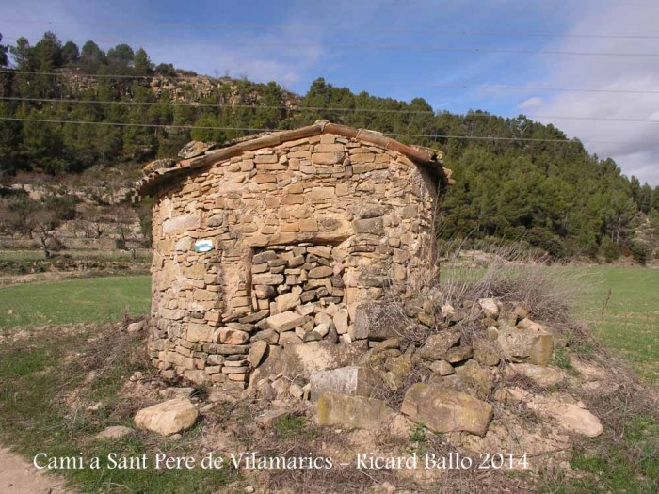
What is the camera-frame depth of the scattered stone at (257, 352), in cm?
584.4
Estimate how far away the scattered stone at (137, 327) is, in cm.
823.4
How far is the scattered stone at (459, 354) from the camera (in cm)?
482.0
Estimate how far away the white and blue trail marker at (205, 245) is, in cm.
601.6
